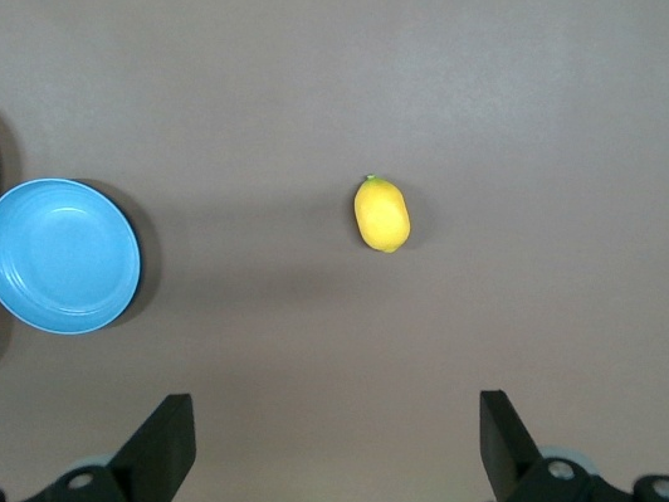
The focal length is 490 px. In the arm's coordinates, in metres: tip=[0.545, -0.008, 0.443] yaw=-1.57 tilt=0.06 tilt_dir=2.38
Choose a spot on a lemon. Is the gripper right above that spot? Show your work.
Lemon: at (382, 214)
Spot straight below the gripper: (371, 219)
Gap right in the picture ≈ 0.013 m
Gap up in the picture ≈ 0.006 m
Picture right, in the arm's axes = (cos(yaw), sin(yaw)) = (cos(-1.57), sin(-1.57)) = (0.001, -1.000)
Picture up, in the arm's axes = (-sin(yaw), cos(yaw)) = (1.000, 0.001)
Move = gap right · picture right + gap up · picture up = 0.013 · (0.001, -1.000) + 0.006 · (1.000, 0.001) = (0.006, -0.013) m
New position = tip + move = (0.545, -0.008) + (0.006, -0.013) = (0.551, -0.021) m
Length of the move = √(0.006² + (-0.013)²) = 0.014 m
Lined up (within 0.02 m)? 0.014 < 0.02, so yes
